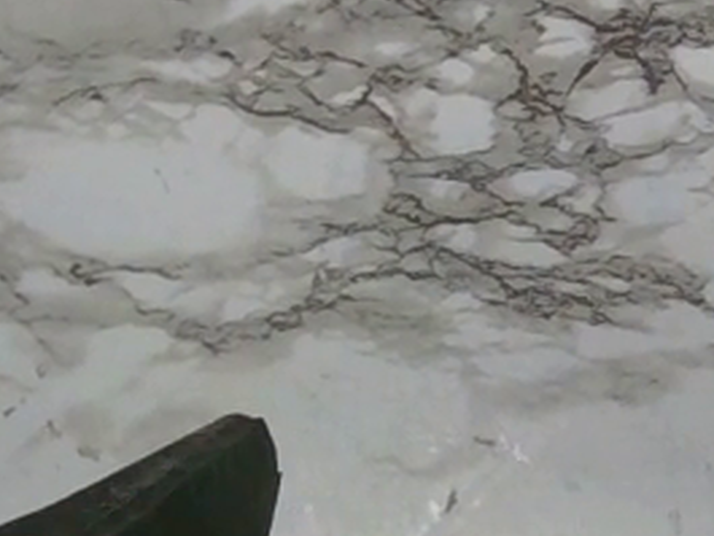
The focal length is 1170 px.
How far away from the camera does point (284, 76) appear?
0.386 metres

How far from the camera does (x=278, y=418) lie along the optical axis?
13.88 inches

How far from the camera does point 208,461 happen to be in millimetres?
136

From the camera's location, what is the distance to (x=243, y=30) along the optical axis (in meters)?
0.392

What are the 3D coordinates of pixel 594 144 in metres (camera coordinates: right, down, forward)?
(0.074, -0.039, 0.364)

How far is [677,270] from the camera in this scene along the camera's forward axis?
13.69 inches

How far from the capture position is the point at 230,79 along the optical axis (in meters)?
0.388

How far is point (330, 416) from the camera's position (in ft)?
1.150

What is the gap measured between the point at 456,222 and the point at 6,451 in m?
0.141

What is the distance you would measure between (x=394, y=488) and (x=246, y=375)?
0.055 m

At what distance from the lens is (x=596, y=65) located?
372 millimetres

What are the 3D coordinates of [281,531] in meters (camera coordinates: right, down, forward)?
(-0.020, 0.074, 0.343)

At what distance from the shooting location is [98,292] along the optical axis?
1.222 ft

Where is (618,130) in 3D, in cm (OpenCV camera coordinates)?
(8.2, -4.4, 36.4)

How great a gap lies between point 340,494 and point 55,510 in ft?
0.750
